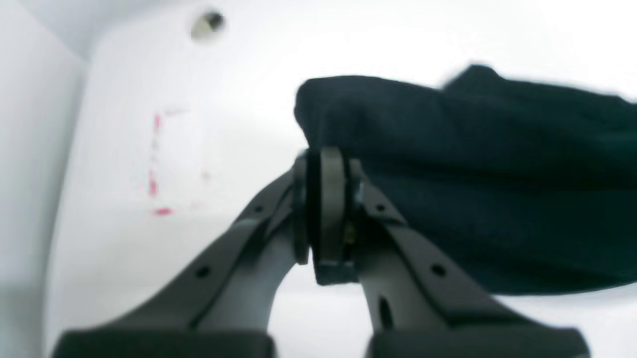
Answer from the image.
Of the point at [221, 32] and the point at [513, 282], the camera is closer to the point at [513, 282].
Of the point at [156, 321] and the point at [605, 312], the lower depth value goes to the point at [156, 321].
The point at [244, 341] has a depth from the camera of 0.039 metres.
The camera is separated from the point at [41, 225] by 0.431 metres.
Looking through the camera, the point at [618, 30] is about 0.278 metres away.
